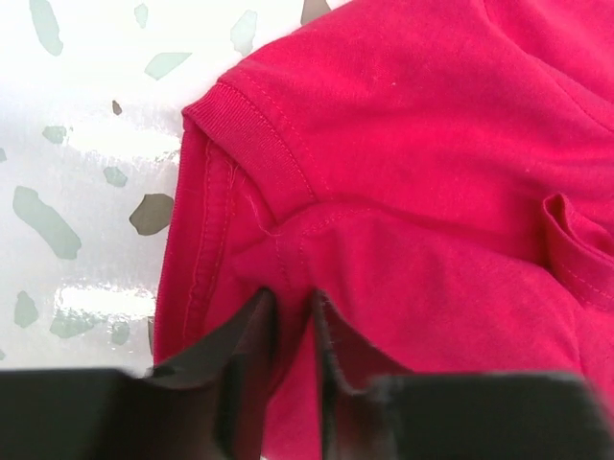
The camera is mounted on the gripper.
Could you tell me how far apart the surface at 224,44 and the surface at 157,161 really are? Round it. 0.05 meters
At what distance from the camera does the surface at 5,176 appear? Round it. 0.14 meters
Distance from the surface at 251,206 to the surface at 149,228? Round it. 0.04 meters
